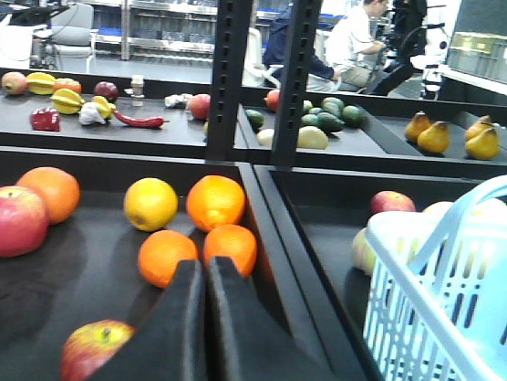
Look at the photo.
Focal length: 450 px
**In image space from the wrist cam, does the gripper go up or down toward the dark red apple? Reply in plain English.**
Down, in the image.

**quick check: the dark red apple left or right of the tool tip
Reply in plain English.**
Hmm, left.

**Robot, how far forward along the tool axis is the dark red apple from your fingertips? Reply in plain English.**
Estimated 191 mm.

